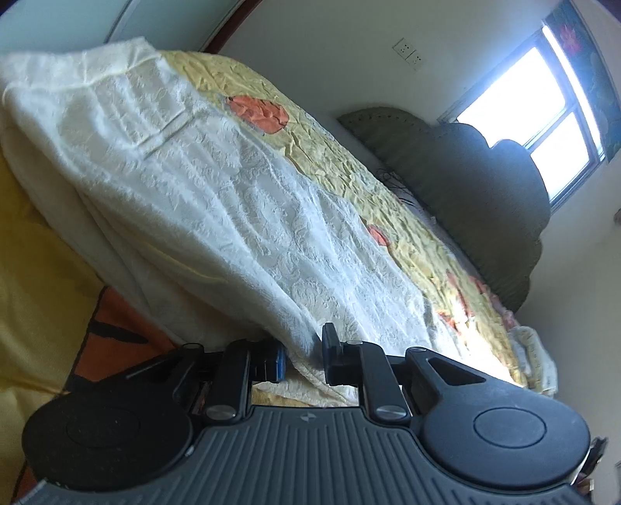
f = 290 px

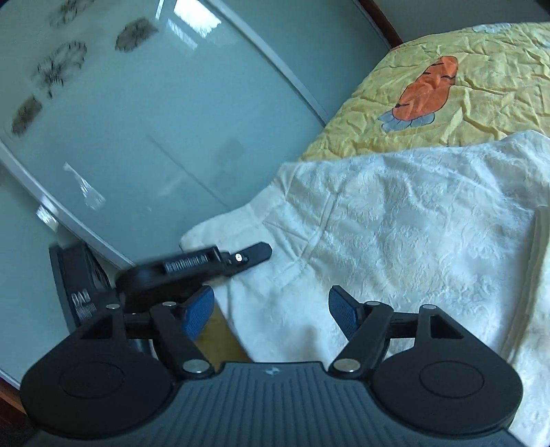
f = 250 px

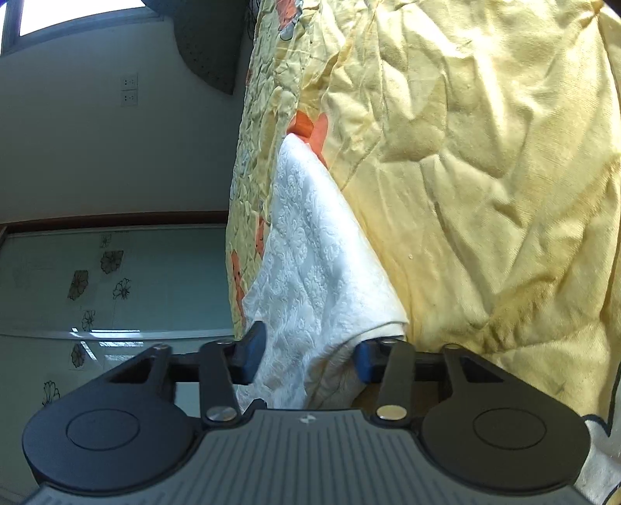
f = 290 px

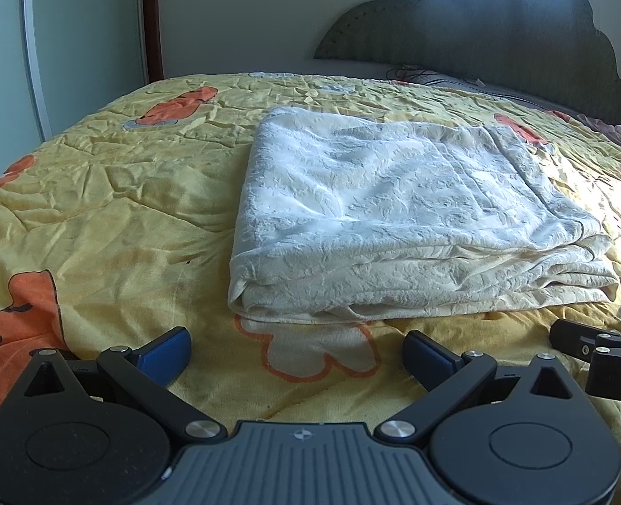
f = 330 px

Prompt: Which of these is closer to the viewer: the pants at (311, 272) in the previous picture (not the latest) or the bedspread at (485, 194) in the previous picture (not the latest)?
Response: the bedspread

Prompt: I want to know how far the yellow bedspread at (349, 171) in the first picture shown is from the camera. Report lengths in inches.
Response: 21.8 inches

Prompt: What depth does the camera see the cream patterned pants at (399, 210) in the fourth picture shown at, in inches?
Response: 8.6 inches

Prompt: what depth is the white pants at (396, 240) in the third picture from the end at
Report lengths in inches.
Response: 6.8 inches

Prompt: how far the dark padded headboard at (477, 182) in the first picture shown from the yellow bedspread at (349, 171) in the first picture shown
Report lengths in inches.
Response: 54.5 inches

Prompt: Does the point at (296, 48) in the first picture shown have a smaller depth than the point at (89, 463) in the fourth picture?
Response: no

